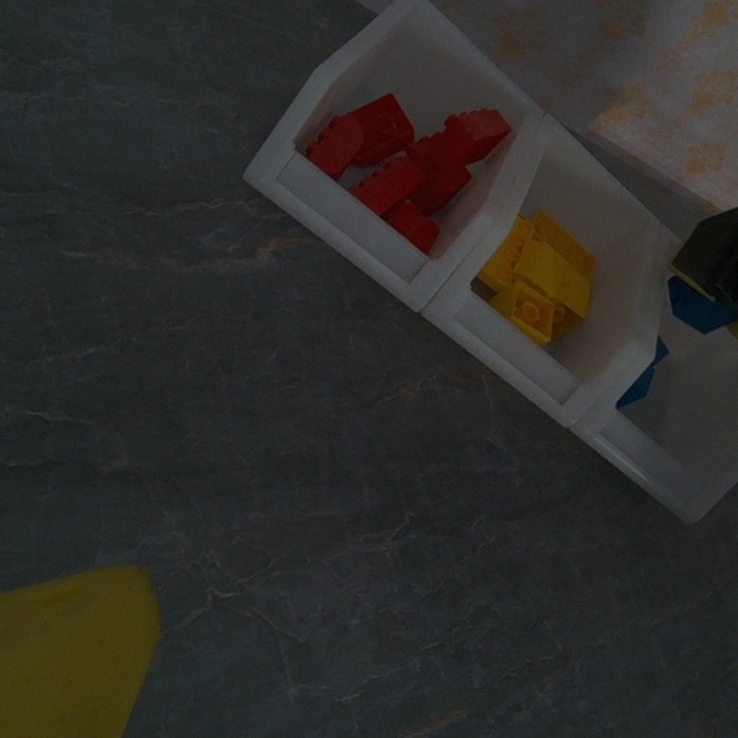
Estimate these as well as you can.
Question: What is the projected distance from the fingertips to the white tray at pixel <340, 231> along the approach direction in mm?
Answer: 260

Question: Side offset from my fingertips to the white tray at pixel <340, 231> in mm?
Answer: 59 to the left

